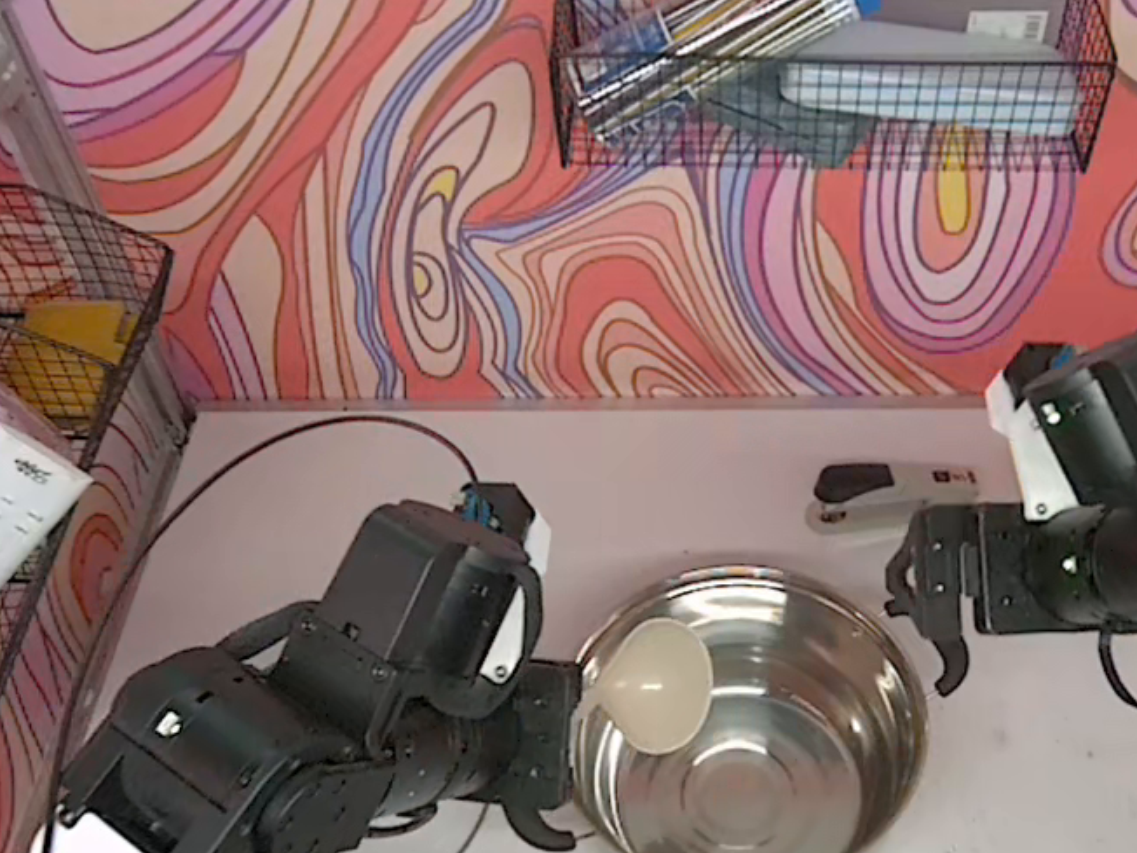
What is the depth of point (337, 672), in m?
0.474
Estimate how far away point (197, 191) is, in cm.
108.3
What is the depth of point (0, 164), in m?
0.992
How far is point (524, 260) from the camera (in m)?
1.144
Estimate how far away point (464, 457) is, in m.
0.583
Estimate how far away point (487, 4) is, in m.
0.969
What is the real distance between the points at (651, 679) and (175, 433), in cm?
64.4
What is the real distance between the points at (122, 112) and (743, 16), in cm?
53.7
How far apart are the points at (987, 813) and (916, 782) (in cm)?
13.5
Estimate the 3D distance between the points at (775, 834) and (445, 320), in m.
0.566
